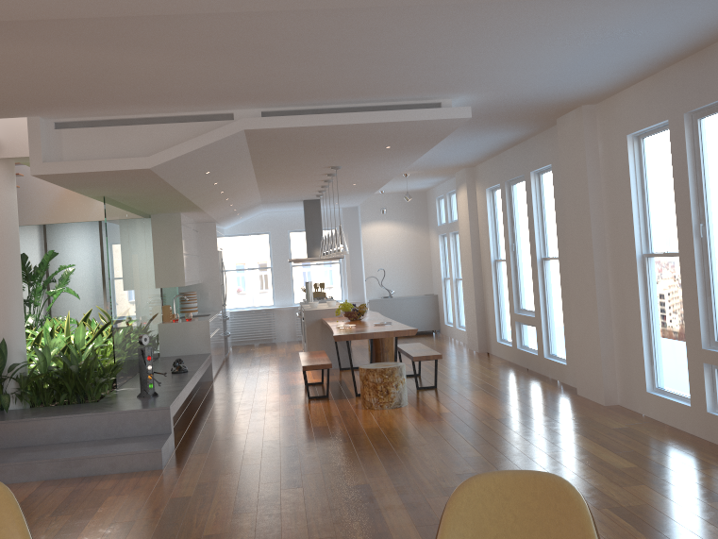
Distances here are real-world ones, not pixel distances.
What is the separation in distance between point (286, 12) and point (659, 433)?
4207 millimetres

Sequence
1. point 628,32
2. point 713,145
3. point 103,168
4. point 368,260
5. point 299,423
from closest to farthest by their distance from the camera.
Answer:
point 628,32 → point 713,145 → point 103,168 → point 299,423 → point 368,260

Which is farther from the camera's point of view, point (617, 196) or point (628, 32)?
point (617, 196)

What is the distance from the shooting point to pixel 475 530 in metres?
2.62

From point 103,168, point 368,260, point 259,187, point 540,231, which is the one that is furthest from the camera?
point 368,260

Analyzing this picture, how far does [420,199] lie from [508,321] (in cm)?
530

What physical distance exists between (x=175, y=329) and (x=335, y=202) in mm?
4594

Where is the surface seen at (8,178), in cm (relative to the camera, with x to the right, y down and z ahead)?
(-312, -81, 745)

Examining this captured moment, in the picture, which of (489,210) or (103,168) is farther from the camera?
(489,210)

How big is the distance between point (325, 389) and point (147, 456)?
3637mm

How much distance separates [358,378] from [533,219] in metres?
2.93

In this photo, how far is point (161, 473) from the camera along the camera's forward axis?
20.3 ft

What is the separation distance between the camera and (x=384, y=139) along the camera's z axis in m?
7.49

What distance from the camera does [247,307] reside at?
16387 millimetres

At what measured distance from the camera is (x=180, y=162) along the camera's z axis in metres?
6.72

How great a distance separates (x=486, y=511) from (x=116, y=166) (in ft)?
15.1

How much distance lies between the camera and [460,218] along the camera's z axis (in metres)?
12.7

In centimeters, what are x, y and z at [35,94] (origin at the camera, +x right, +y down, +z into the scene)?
(-216, -117, 557)

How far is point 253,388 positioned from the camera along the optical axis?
10.2 m

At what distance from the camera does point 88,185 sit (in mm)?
7237

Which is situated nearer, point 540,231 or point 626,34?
point 626,34

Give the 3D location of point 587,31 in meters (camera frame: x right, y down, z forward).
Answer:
(1.35, -1.41, 4.91)

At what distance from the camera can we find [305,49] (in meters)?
4.88
